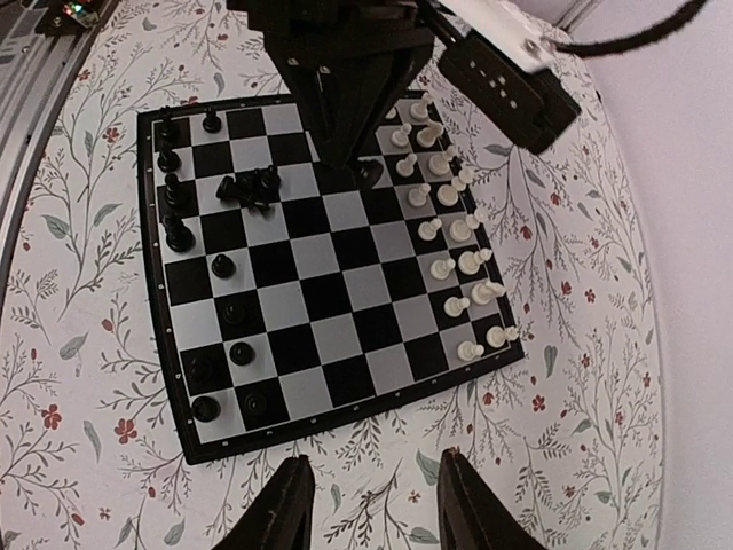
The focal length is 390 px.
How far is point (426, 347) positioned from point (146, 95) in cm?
33.5

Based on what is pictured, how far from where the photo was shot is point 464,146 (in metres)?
0.388

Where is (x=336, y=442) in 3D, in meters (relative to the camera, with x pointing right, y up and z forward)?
(-0.024, -0.126, 0.271)

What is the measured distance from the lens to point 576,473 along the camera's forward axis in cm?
32.4

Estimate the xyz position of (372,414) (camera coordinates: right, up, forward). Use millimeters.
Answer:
(3, -102, 270)

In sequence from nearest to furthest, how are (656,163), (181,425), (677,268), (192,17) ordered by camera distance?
(181,425)
(192,17)
(677,268)
(656,163)

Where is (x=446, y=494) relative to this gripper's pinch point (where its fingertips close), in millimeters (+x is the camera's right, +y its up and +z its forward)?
(18, -3, -7)

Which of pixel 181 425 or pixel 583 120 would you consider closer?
pixel 181 425

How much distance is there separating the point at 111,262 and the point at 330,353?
0.182 meters

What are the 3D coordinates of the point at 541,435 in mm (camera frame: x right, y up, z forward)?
(163, -154, 323)

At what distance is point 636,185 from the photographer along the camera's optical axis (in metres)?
0.482

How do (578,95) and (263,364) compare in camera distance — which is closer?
(263,364)

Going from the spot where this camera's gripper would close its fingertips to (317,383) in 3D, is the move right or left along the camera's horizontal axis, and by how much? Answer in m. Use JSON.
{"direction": "left", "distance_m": 0.037}

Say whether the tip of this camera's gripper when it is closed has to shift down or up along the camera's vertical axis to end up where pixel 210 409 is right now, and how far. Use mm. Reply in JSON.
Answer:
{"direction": "down", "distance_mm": 38}

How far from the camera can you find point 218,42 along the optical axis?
33.6 centimetres

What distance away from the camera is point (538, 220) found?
39.2 centimetres

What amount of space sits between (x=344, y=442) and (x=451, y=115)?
1.116 feet

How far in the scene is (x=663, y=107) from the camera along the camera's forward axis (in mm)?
424

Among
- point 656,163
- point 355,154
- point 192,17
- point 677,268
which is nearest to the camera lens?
point 355,154

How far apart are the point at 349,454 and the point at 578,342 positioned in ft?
0.858

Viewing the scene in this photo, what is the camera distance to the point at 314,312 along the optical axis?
276mm

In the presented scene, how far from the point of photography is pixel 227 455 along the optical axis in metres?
0.232

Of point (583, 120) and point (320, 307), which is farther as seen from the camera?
point (583, 120)

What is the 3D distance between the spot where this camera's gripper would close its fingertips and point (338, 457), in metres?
0.196

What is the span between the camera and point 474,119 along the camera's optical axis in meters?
0.405

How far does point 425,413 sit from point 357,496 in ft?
0.281

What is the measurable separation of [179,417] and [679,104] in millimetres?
681
